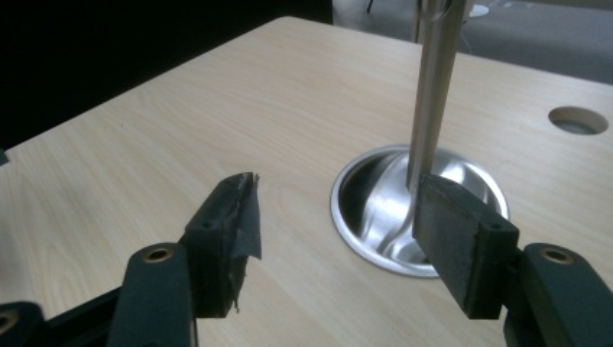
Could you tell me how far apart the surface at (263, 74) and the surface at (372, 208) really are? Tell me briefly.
Looks like 29.8 centimetres.

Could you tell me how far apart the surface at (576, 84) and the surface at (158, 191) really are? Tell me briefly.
Looks like 48.0 centimetres.

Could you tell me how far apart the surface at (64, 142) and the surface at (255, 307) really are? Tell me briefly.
Looks like 37.3 centimetres.

